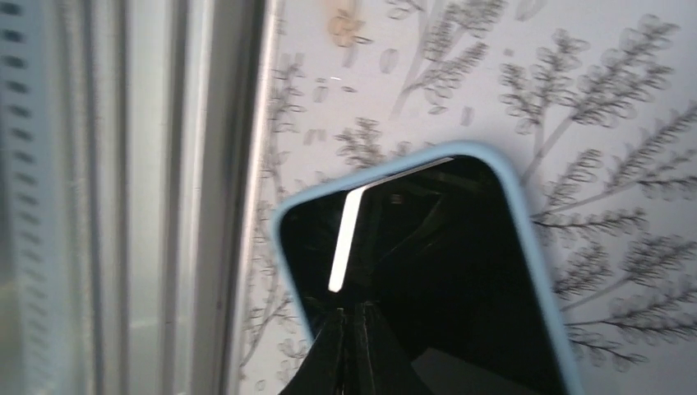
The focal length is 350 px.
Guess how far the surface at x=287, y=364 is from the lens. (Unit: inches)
5.5 inches
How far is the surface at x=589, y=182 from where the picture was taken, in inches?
3.4 inches
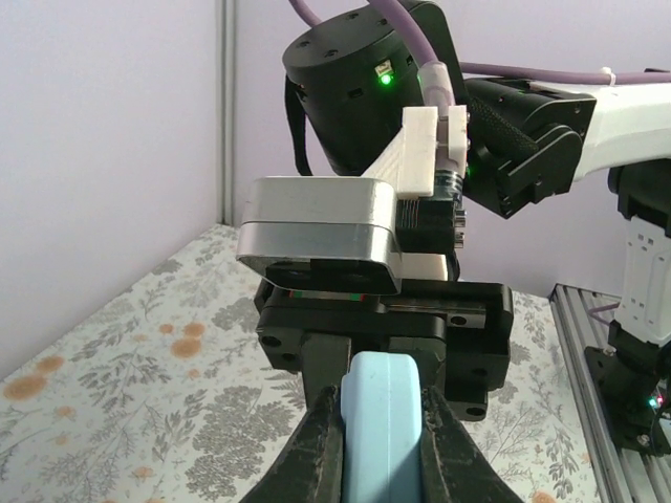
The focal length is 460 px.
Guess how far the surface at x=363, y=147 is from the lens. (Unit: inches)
7.9 inches
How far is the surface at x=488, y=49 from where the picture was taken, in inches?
29.9 inches
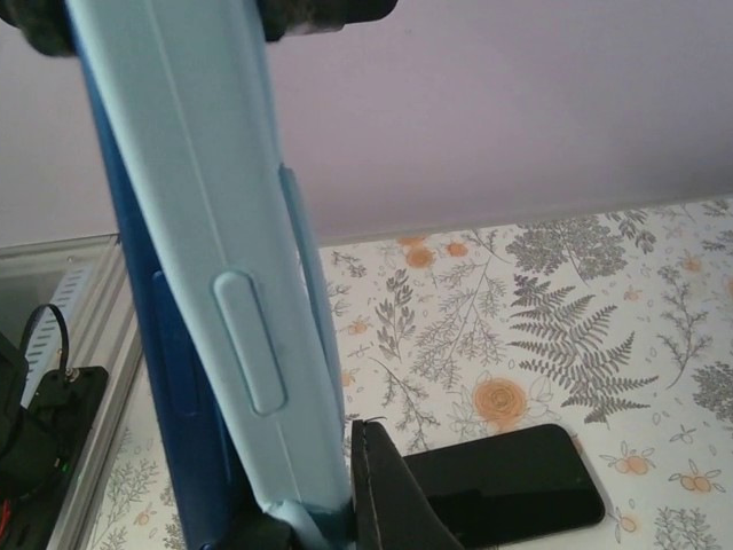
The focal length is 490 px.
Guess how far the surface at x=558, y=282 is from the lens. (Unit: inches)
18.6 inches
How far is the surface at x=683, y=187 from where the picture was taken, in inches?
22.7 inches
